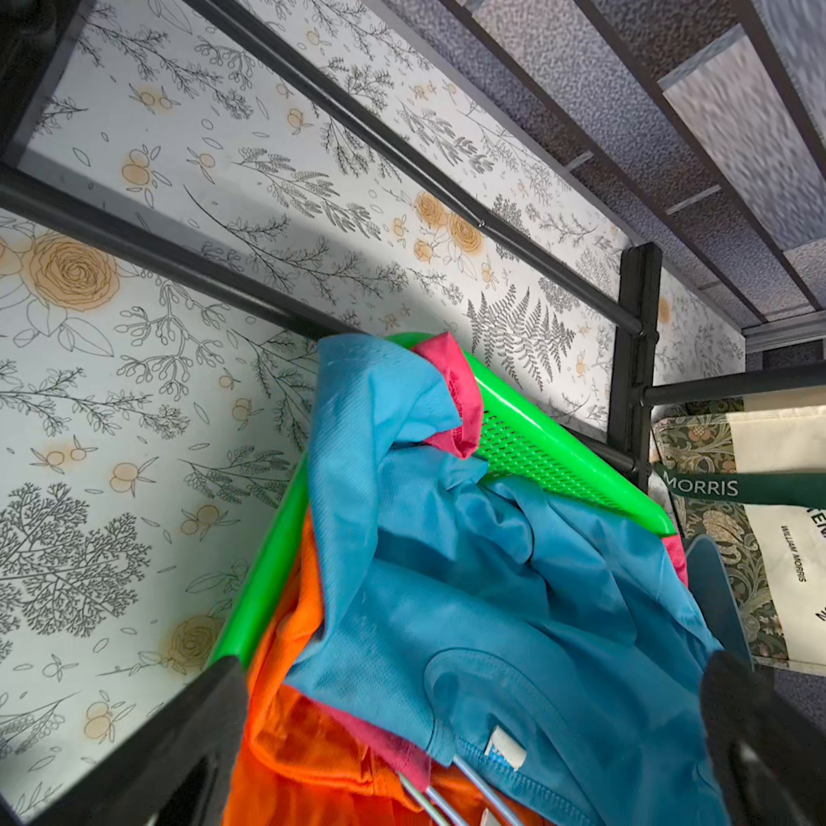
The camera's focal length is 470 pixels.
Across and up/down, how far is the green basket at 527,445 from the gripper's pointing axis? 4.5 centimeters right and 9.1 centimeters down.
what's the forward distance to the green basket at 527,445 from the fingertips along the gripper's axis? 23.7 centimeters.
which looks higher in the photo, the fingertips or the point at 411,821 The fingertips.
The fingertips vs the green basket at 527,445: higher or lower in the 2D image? Lower.
